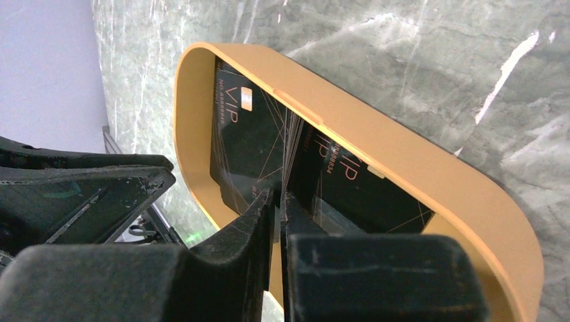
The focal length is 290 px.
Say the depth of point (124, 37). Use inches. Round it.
14 inches
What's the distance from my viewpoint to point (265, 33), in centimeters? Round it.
17 centimeters
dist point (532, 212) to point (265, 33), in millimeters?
150 millimeters
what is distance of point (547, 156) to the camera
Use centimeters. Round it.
9 centimeters
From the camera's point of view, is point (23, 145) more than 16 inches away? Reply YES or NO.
NO
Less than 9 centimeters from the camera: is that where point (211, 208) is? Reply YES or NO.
NO
